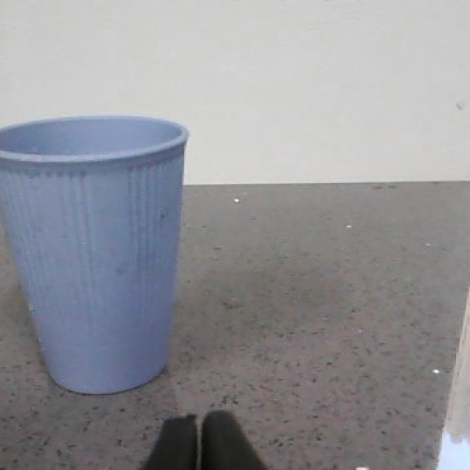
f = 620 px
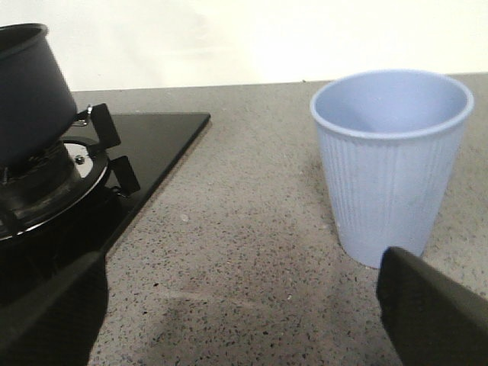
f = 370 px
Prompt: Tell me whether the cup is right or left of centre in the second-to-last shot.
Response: left

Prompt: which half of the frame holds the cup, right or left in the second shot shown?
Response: right

